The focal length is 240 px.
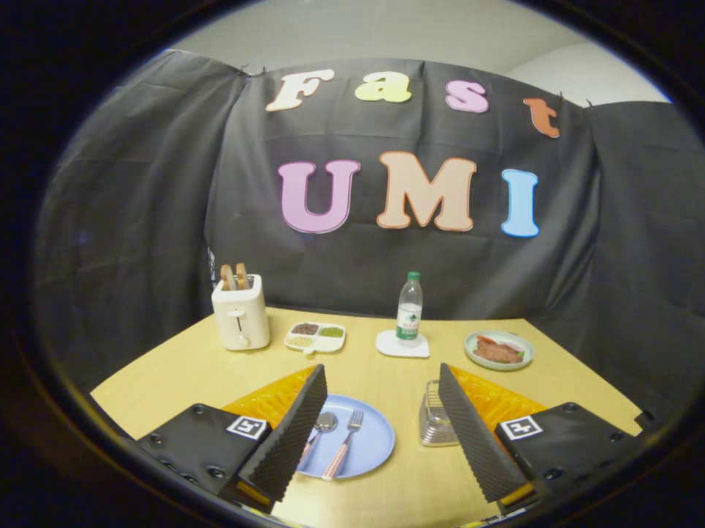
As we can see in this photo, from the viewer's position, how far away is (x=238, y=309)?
49.9 cm

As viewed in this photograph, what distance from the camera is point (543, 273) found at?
72.9 centimetres

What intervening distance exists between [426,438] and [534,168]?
3.492ft

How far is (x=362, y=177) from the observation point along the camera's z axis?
0.793 metres

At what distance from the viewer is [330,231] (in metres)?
0.844

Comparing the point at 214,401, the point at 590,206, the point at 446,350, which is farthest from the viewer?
the point at 590,206

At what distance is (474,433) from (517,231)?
3.034 ft

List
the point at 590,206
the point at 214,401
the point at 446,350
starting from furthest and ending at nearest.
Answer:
the point at 590,206 > the point at 446,350 > the point at 214,401

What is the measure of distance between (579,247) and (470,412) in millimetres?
1079

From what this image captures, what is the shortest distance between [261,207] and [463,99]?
3.109 ft

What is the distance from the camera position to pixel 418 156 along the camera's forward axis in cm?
75.4

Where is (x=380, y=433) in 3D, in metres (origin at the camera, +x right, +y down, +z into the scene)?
(0.029, 0.292, 0.274)

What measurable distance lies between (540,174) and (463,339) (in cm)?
81.0

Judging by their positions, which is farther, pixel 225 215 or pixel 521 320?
pixel 225 215

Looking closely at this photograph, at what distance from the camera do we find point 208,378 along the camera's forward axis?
1.323 ft

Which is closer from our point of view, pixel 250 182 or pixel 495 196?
pixel 495 196

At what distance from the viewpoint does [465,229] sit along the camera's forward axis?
0.779m

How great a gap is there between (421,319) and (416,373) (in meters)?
0.411

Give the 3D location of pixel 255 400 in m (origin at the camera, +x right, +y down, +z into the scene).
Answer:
(-0.046, 0.067, 0.084)

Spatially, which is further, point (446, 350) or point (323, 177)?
point (323, 177)

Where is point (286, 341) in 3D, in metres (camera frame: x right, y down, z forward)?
(-0.176, 0.225, 0.578)

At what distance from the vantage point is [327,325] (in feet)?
2.203

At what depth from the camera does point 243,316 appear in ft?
1.646
